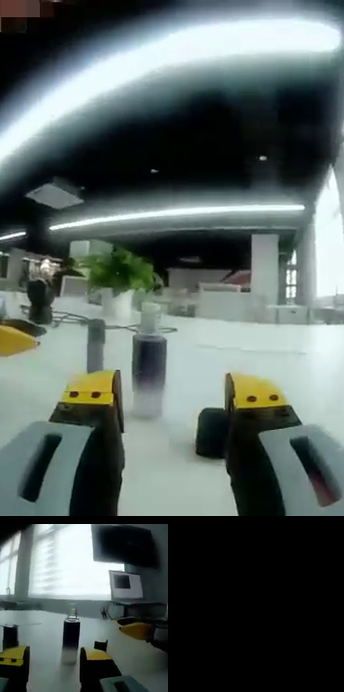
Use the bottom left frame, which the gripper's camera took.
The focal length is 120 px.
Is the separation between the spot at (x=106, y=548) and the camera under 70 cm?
nope
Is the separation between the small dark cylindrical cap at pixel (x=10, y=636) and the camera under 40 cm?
yep
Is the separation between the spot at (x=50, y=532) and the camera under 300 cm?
yep
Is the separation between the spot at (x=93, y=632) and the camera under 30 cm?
nope
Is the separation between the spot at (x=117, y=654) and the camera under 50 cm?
yep
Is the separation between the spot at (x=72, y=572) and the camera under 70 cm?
nope
